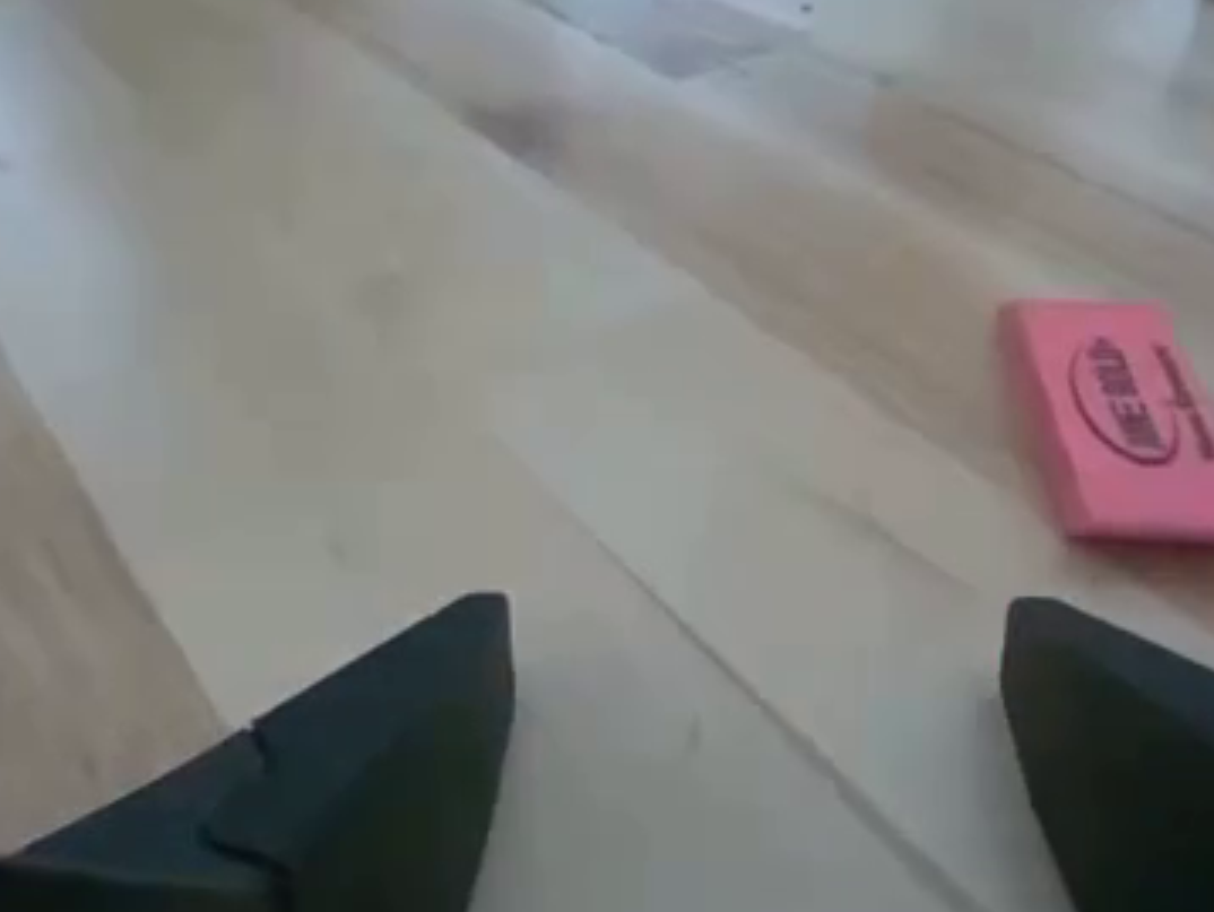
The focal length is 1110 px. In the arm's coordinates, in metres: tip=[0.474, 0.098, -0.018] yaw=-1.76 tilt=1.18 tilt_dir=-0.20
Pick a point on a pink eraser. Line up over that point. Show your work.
Pink eraser: at (1144, 472)
Where the gripper would land: (754, 673)
Offset right in the picture: about 0.046 m
Offset up in the picture: about 0.024 m
Picture right, in the arm's axes = (cos(yaw), sin(yaw)) = (cos(-1.76), sin(-1.76)) = (-0.188, -0.982)
Picture up, in the arm's axes = (-sin(yaw), cos(yaw)) = (0.982, -0.188)
Move = offset right * picture right + offset up * picture up = 0.046 * (-0.188, -0.982) + 0.024 * (0.982, -0.188) = (0.015, -0.050) m
Goal = tip + move = (0.474, 0.098) + (0.015, -0.050) = (0.489, 0.048) m
Distance to move = sqrt(0.015^2 + (-0.050)^2) = 0.052 m
Lined up before moving (within 0.02 m)? 0.052 >= 0.02, so no
